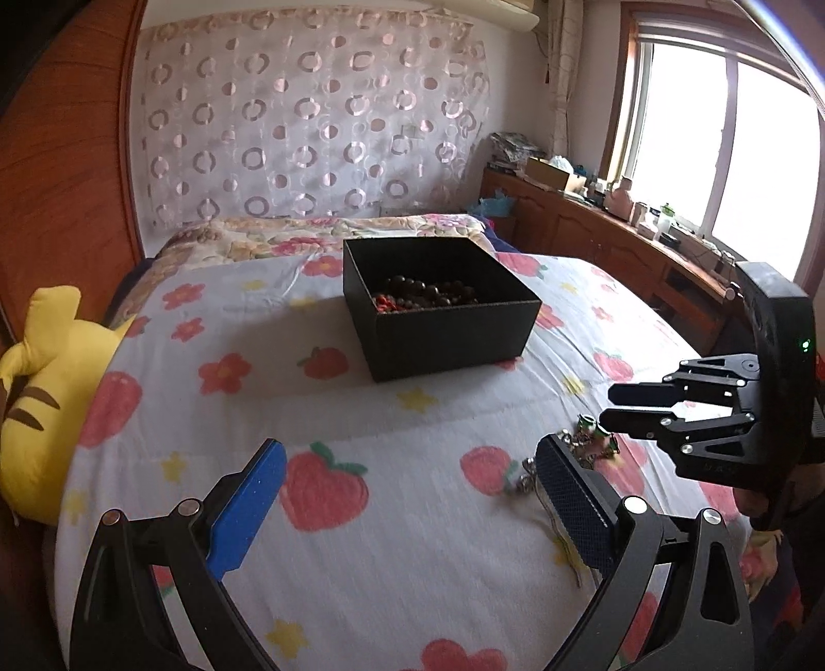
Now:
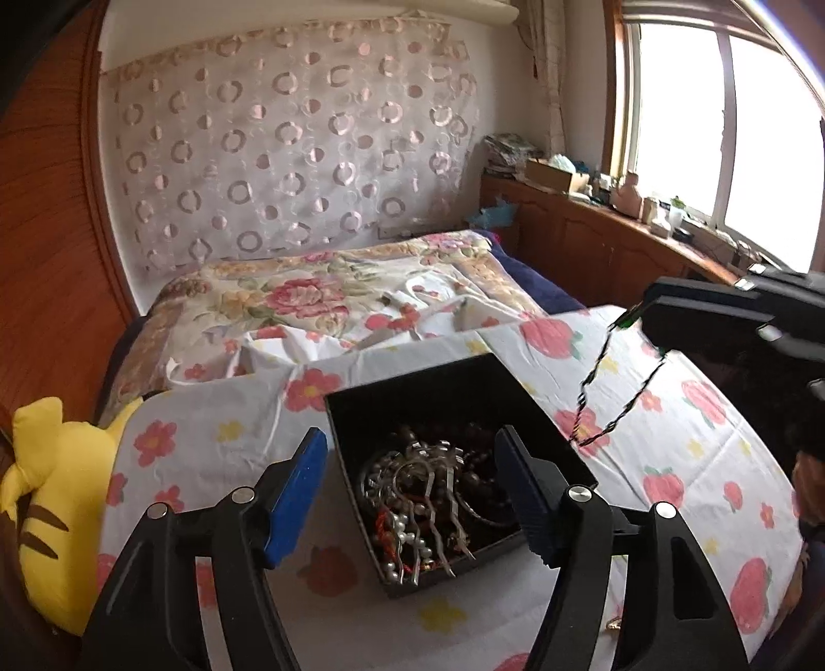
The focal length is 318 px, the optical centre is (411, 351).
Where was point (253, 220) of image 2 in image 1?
[263, 187]
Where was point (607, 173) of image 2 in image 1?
[604, 178]
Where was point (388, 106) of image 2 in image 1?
[403, 94]
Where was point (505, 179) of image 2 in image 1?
[506, 174]
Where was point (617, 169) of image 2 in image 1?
[615, 175]
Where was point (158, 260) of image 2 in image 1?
[166, 215]
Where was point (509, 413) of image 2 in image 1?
[477, 276]
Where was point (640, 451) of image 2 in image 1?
[591, 338]
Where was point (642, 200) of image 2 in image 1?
[634, 204]
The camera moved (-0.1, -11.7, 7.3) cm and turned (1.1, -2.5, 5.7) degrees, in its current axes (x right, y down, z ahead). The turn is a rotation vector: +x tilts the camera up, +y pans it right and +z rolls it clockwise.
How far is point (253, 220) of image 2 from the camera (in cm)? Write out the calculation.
Same point in image 1: (263, 187)
Lens distortion: too large to triangulate
Depth by eye ≈ 161.5 cm
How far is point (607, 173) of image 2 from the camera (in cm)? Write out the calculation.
Same point in image 1: (604, 178)
Lens distortion: too large to triangulate
Depth by eye ≈ 141.1 cm
